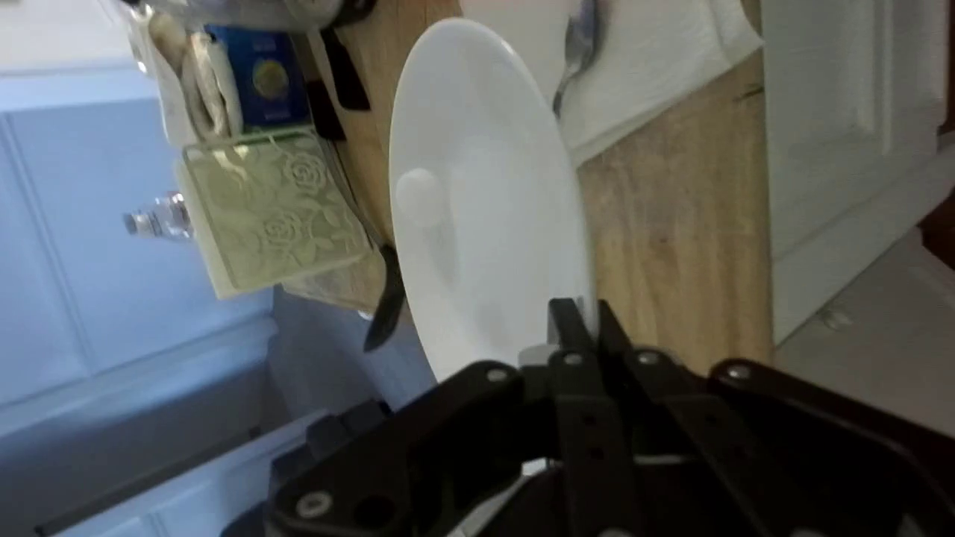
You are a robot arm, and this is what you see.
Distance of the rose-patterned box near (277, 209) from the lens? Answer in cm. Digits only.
58.8
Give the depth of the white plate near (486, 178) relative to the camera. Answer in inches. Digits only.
8.1
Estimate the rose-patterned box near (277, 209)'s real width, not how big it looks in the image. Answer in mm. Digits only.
166
